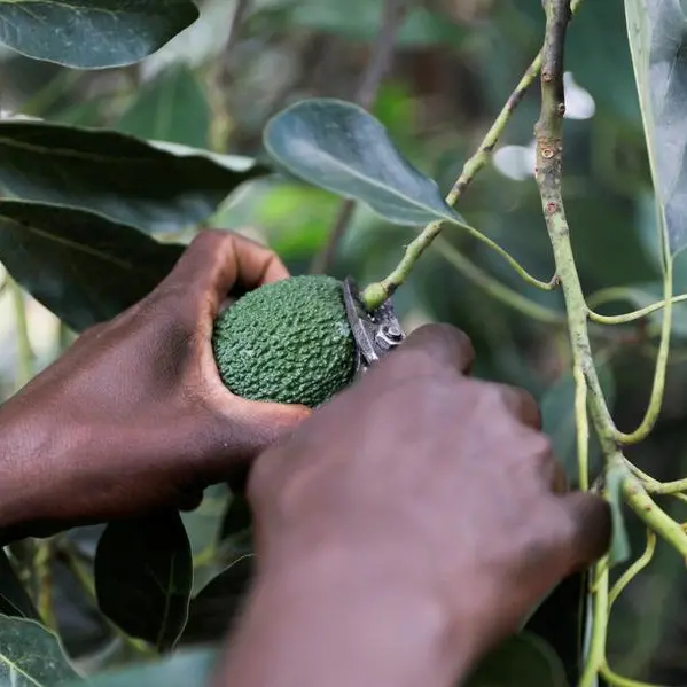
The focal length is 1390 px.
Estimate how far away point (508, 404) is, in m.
0.58
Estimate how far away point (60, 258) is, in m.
0.81
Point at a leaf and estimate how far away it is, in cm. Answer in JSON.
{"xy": [353, 161], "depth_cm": 73.3}
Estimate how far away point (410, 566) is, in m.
0.52
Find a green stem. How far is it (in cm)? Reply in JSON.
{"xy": [660, 369], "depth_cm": 62.4}
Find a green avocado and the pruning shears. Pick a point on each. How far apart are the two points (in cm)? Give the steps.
Green avocado: at (287, 342), depth ≈ 68.8 cm
Pruning shears: at (371, 328), depth ≈ 69.1 cm
Gap in the image plane ≈ 4.2 cm
Depth gap = 69.1 − 68.8 = 0.3 cm
Total distance = √(gap in the image plane² + depth gap²) = √(4.2² + 0.3²) = 4.2 cm
